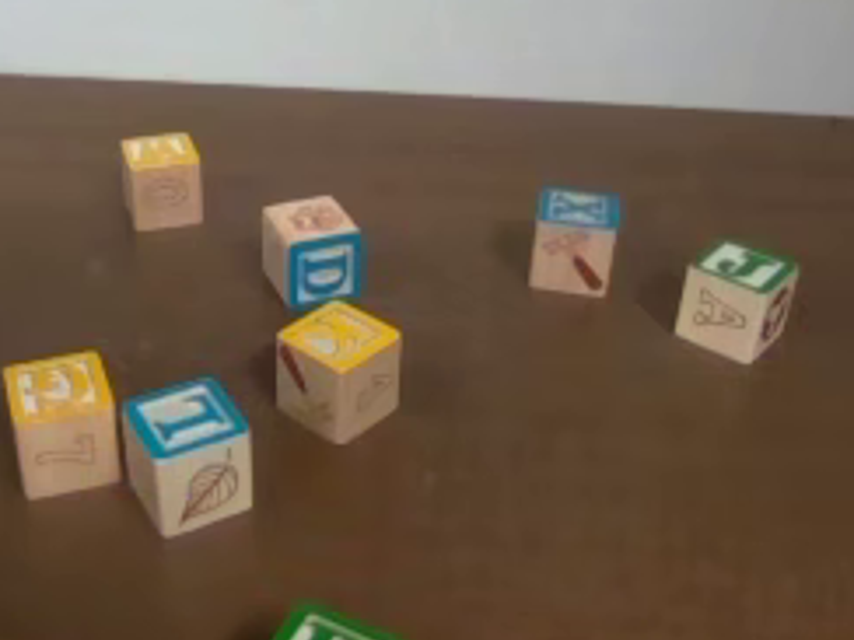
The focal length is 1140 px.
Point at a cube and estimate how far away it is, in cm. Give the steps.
Location: (183, 421)
Opposite edges: (166, 388), (212, 524)
Apparent size = √((212 - 166)² + (524 - 388)²) = 144 px
Actual size ≈ 4.3 cm
Depth = focal length × actual size / apparent size = 1140 × 4.3 / 144 = 34.0 cm
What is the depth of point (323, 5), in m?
0.61
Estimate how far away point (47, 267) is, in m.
0.47
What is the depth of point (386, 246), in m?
0.48
